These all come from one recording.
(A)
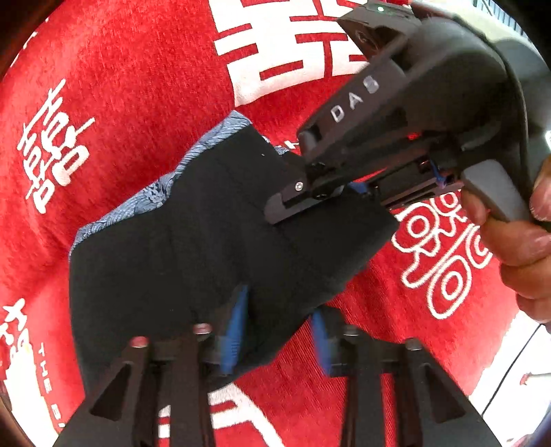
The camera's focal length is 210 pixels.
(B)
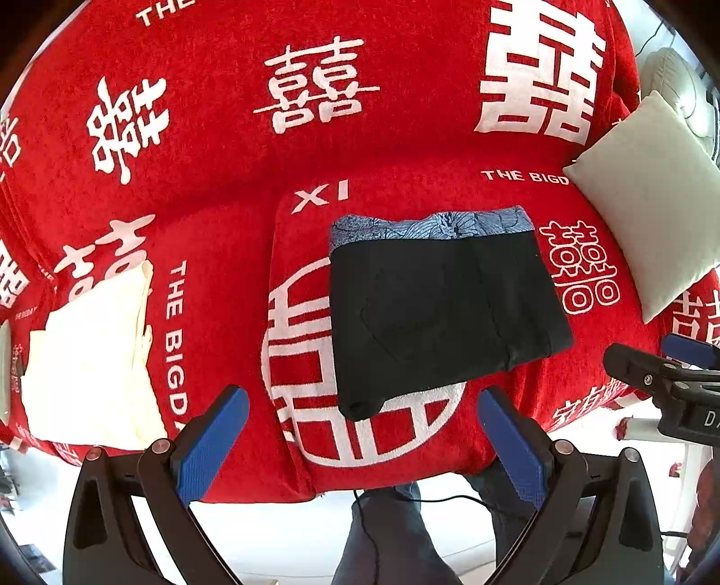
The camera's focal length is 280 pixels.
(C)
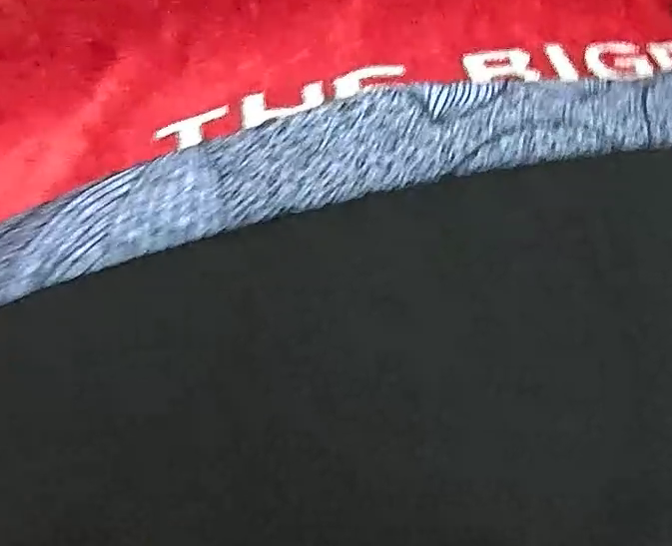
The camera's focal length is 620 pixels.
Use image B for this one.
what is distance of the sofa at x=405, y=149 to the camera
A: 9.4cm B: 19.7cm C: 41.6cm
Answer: C
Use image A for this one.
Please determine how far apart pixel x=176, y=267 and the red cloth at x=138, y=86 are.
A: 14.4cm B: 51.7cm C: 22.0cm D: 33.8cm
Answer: C
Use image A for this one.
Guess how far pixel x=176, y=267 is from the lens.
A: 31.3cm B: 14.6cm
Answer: B
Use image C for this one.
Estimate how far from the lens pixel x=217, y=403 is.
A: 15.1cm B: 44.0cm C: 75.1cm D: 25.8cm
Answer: A
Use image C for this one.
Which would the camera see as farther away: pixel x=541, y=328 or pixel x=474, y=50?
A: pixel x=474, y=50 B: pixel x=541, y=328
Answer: A
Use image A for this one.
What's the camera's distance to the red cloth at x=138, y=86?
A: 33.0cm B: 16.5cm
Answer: B
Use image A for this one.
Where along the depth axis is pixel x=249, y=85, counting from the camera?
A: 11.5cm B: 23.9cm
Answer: B
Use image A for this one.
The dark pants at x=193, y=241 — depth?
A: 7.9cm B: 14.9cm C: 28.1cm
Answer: B
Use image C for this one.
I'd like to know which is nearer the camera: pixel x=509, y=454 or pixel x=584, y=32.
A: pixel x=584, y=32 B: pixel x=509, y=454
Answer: B
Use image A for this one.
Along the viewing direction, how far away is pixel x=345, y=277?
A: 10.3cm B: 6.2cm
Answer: A
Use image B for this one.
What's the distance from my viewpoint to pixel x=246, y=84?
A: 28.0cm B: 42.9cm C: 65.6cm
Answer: A
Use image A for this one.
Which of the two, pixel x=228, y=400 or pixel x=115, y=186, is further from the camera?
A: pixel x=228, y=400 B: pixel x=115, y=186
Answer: B
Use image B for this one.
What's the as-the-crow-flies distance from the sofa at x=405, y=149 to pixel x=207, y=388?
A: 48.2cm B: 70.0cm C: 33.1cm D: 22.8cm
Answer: A
